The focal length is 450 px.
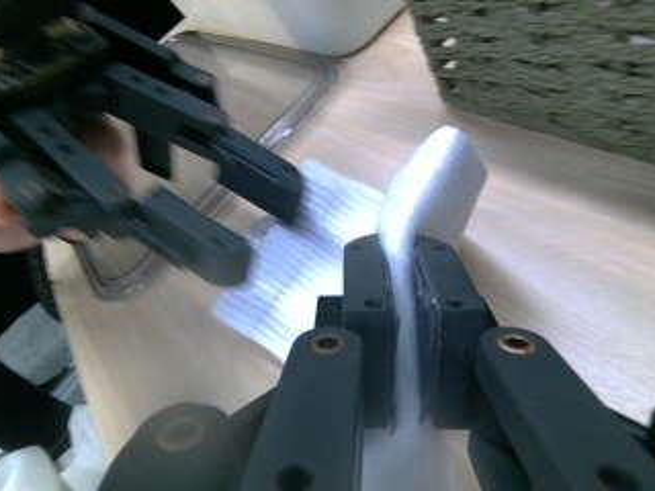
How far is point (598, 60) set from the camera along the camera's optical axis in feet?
0.442

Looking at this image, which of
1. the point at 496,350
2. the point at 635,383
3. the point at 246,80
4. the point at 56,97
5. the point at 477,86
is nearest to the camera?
the point at 496,350

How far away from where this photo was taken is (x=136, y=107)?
0.180 m

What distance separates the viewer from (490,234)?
0.166m

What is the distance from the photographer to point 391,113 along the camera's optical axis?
23.6 centimetres

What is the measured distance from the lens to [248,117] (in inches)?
12.12

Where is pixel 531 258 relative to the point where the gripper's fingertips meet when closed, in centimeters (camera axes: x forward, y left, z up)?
(4.1, -5.6, 0.1)

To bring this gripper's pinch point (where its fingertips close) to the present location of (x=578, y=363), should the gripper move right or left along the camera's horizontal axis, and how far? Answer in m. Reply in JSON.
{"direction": "right", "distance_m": 0.059}

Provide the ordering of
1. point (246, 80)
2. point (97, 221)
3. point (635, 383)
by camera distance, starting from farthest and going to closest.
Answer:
1. point (246, 80)
2. point (97, 221)
3. point (635, 383)

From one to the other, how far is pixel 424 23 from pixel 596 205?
0.102 m

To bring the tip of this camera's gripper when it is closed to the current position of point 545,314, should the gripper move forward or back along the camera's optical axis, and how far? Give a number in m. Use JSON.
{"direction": "forward", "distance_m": 0.028}

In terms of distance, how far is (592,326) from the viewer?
0.131m

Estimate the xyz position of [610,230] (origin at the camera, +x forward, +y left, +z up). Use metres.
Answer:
(0.144, -0.096, 0.005)

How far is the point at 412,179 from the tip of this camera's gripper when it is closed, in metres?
0.024

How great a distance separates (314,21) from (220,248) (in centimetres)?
19.3

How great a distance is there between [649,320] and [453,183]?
0.072 meters

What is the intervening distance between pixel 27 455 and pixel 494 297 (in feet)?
1.144

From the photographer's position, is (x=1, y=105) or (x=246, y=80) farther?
(x=246, y=80)

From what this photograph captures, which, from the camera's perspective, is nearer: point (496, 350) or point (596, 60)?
point (496, 350)

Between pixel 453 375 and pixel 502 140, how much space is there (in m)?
0.144

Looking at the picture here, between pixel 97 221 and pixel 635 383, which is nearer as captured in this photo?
pixel 635 383

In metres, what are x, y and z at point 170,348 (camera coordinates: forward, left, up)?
(0.220, 0.075, -0.050)

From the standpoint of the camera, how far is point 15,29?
0.160m

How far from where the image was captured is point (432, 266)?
87 mm

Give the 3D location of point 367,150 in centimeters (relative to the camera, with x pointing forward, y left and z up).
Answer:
(23.0, -2.1, 4.9)

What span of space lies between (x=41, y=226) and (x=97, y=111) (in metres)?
0.062

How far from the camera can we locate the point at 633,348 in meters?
0.122
